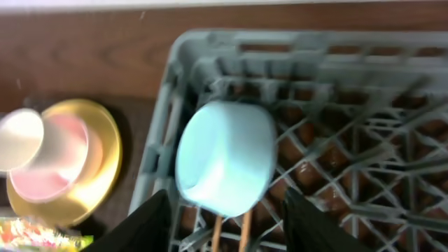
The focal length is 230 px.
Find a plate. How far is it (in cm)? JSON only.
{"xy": [64, 212], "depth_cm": 31.4}
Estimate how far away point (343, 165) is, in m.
0.258
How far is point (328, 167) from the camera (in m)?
0.262
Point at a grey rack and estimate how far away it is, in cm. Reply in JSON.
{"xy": [389, 64], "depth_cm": 23.2}
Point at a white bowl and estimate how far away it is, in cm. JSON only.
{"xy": [226, 159], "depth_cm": 18.4}
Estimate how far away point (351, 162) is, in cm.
25.7
